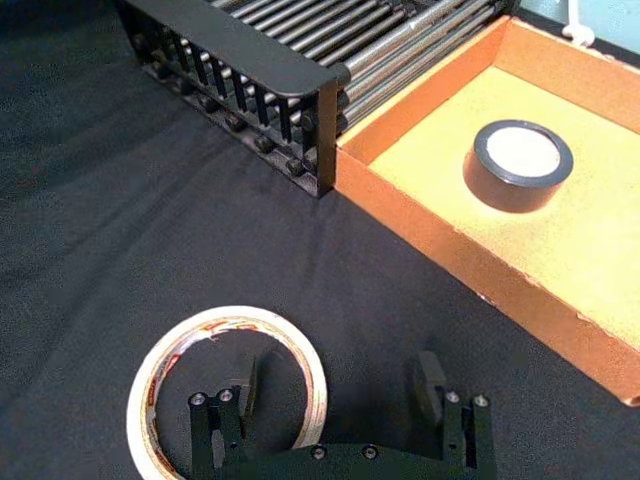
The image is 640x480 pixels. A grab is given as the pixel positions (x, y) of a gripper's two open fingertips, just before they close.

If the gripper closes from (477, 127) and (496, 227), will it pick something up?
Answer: Yes

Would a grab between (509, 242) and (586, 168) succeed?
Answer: No

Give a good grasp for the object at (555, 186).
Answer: [[452, 150], [573, 201]]

